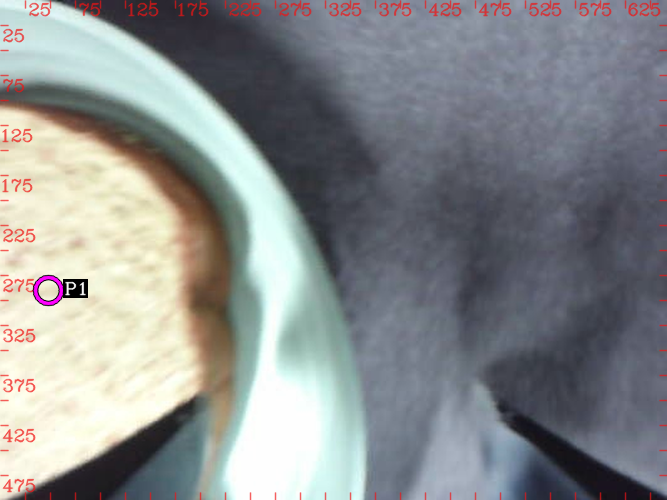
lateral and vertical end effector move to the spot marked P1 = 78 millimetres left; 21 millimetres up
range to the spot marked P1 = 149 millimetres
